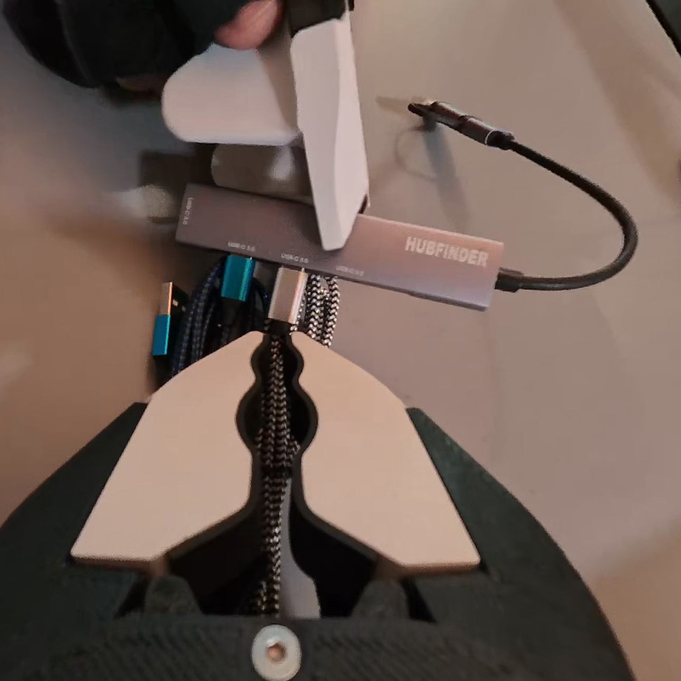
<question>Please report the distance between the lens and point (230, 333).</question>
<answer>14 cm from the camera.</answer>
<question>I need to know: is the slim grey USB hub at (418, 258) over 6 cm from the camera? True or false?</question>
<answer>true</answer>
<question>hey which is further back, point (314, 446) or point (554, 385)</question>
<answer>Point (554, 385) lies farther out.</answer>
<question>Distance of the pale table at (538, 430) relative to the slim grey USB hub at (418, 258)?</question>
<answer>About 12 cm, straight-line.</answer>
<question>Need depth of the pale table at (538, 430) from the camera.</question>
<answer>About 21 cm from the camera.</answer>
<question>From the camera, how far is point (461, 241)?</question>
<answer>That's 14 cm.</answer>
